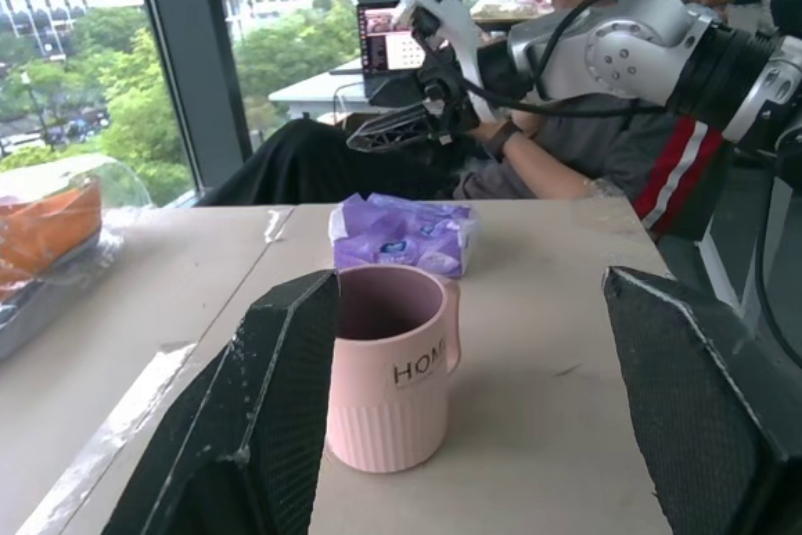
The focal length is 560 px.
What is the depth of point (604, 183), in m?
0.769
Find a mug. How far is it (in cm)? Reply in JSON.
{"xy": [396, 349], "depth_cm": 26.4}
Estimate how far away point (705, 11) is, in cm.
34.1
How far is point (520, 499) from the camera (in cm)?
29.3
